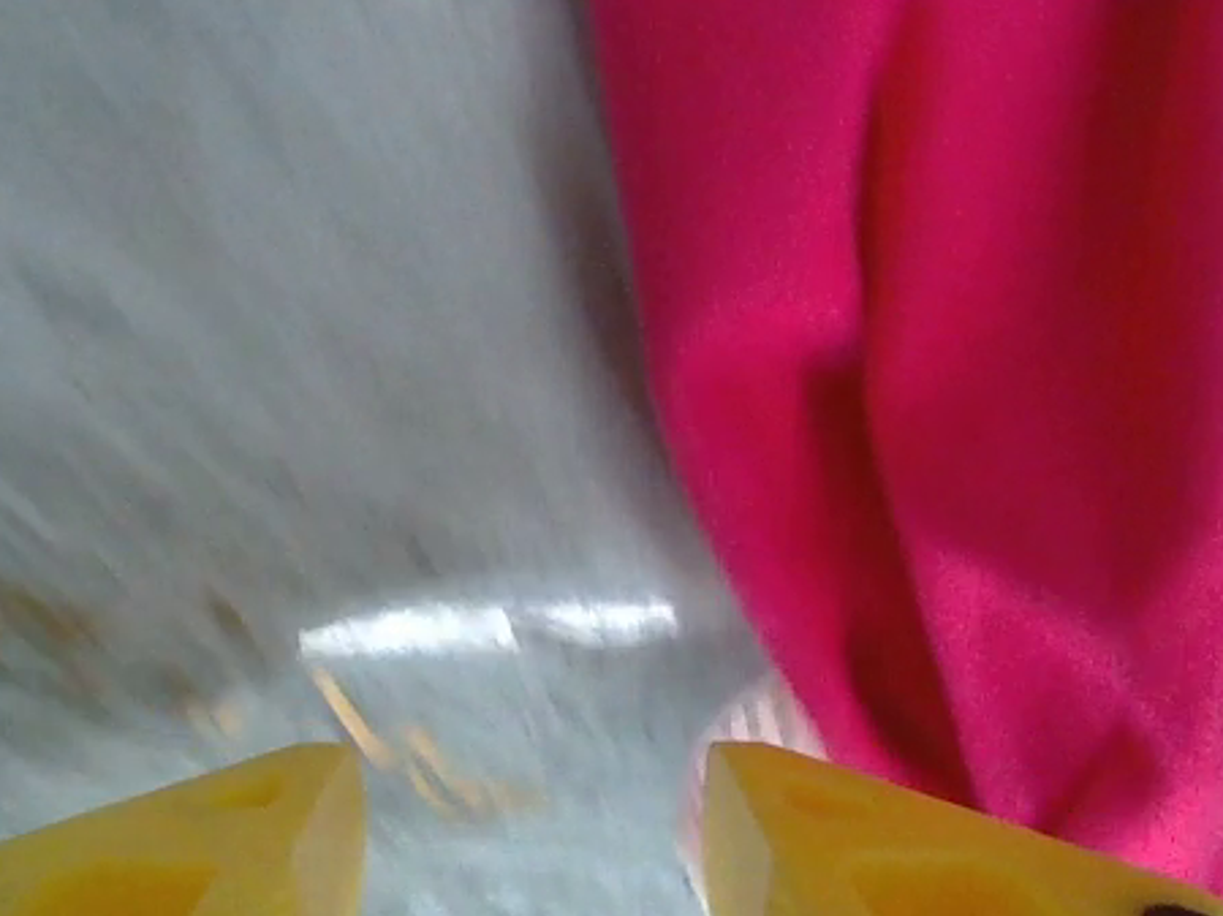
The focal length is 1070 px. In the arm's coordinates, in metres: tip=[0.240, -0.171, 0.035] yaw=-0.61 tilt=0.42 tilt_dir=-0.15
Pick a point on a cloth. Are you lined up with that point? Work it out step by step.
Cloth: pixel (982, 39)
Going straight down, the gripper lands at: (452, 680)
Offset right in the picture ≈ 0.060 m
Offset up in the picture ≈ 0.065 m
Picture right, in the arm's axes = (cos(yaw), sin(yaw)) = (cos(-0.61), sin(-0.61)) = (0.820, -0.573)
Picture up, in the arm's axes = (-sin(yaw), cos(yaw)) = (0.573, 0.820)
Move = offset right × picture right + offset up × picture up = 0.060 × (0.820, -0.573) + 0.065 × (0.573, 0.820) = (0.086, 0.019) m
Goal = tip + move = (0.240, -0.171) + (0.086, 0.019) = (0.326, -0.152) m
Length of the move = √(0.086² + 0.019²) = 0.088 m
Lined up (within 0.02 m)? 0.088 ≥ 0.02, so no
